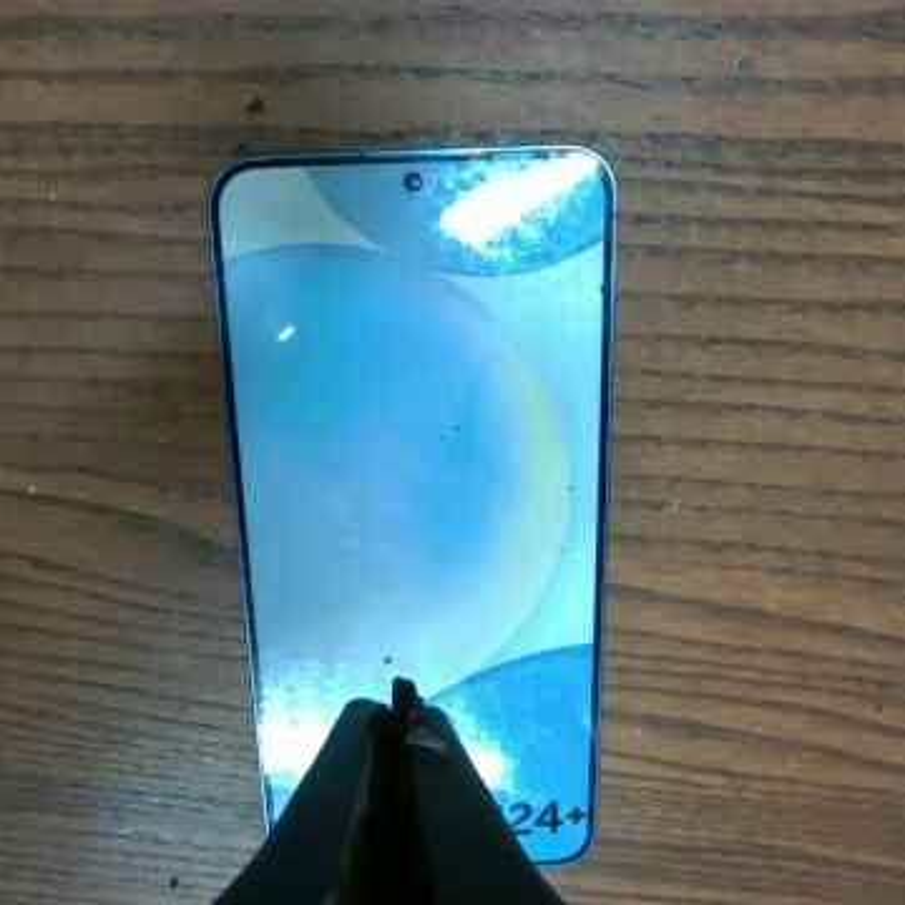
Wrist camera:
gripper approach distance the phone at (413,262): 8 centimetres.
